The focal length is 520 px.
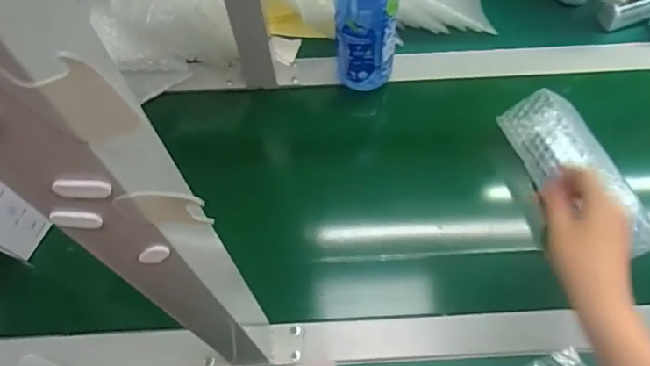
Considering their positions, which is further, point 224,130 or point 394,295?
point 394,295

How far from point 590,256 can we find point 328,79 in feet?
1.38

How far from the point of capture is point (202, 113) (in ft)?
2.55

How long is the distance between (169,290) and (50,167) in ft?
0.54

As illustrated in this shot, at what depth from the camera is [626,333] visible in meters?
0.34

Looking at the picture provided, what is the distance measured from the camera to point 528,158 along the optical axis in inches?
22.42

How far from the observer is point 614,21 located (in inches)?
26.44

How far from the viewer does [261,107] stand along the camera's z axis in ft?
2.56

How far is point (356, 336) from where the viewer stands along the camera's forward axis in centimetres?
53.9

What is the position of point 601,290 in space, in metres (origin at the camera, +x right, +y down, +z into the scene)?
(0.194, 0.076, 0.356)

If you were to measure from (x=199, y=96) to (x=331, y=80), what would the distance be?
7.68 inches

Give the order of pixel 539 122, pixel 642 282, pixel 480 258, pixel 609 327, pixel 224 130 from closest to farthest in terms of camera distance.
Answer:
1. pixel 609 327
2. pixel 539 122
3. pixel 224 130
4. pixel 642 282
5. pixel 480 258

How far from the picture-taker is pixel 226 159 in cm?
85.1

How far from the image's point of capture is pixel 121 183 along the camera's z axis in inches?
7.17

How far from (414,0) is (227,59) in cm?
24.4

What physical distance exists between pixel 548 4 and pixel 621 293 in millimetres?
512

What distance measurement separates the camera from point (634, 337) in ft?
1.10

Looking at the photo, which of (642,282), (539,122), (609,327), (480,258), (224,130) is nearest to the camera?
(609,327)

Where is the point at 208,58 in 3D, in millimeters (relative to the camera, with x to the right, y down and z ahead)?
(-147, -158, 673)

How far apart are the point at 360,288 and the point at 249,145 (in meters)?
1.03

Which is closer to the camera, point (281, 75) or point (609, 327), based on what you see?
point (609, 327)

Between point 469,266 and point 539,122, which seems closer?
point 539,122

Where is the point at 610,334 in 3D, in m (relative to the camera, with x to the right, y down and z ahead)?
(0.195, 0.104, 0.345)
